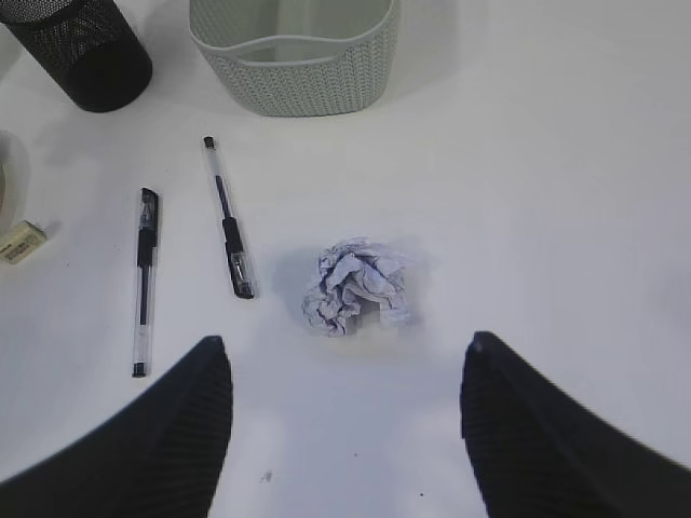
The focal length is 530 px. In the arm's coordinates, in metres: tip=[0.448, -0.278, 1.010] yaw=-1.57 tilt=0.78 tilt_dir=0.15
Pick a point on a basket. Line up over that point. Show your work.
Basket: at (292, 58)
Where the gripper would land: (391, 399)
Offset right in the picture ≈ -0.056 m
Offset up in the picture ≈ 0.223 m
Picture right, in the arm's axes = (cos(yaw), sin(yaw)) = (cos(-1.57), sin(-1.57)) = (0.001, -1.000)
Picture up, in the arm's axes = (-sin(yaw), cos(yaw)) = (1.000, 0.001)
Move = offset right · picture right + offset up · picture up = -0.056 · (0.001, -1.000) + 0.223 · (1.000, 0.001) = (0.223, 0.056) m
New position = tip + move = (0.448, -0.278) + (0.223, 0.056) = (0.671, -0.222) m
Length of the move = √(0.223² + 0.056²) = 0.230 m
Lined up before the move (within 0.02 m)? 0.230 ≥ 0.02, so no
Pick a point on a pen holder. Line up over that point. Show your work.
Pen holder: at (82, 40)
Where the gripper would land: (391, 399)
Offset right in the picture ≈ -0.226 m
Offset up in the picture ≈ 0.271 m
Picture right, in the arm's axes = (cos(yaw), sin(yaw)) = (cos(-1.57), sin(-1.57)) = (0.001, -1.000)
Picture up, in the arm's axes = (-sin(yaw), cos(yaw)) = (1.000, 0.001)
Move = offset right · picture right + offset up · picture up = -0.226 · (0.001, -1.000) + 0.271 · (1.000, 0.001) = (0.271, 0.226) m
New position = tip + move = (0.448, -0.278) + (0.271, 0.226) = (0.719, -0.052) m
Length of the move = √(0.271² + 0.226²) = 0.353 m
Lined up before the move (within 0.02 m)? 0.353 ≥ 0.02, so no
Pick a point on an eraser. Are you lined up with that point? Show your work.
Eraser: at (25, 237)
Where the gripper would land: (391, 399)
Offset right in the picture ≈ -0.276 m
Offset up in the picture ≈ 0.126 m
Picture right, in the arm's axes = (cos(yaw), sin(yaw)) = (cos(-1.57), sin(-1.57)) = (0.001, -1.000)
Picture up, in the arm's axes = (-sin(yaw), cos(yaw)) = (1.000, 0.001)
Move = offset right · picture right + offset up · picture up = -0.276 · (0.001, -1.000) + 0.126 · (1.000, 0.001) = (0.126, 0.276) m
New position = tip + move = (0.448, -0.278) + (0.126, 0.276) = (0.574, -0.002) m
Length of the move = √(0.126² + 0.276²) = 0.303 m
Lined up (within 0.02 m)? 0.303 ≥ 0.02, so no
